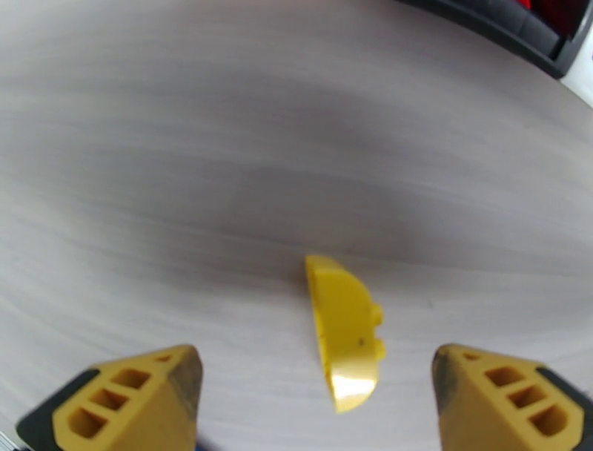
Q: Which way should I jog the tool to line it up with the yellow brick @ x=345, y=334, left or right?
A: right
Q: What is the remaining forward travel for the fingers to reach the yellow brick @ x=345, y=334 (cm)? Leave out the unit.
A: 1.6
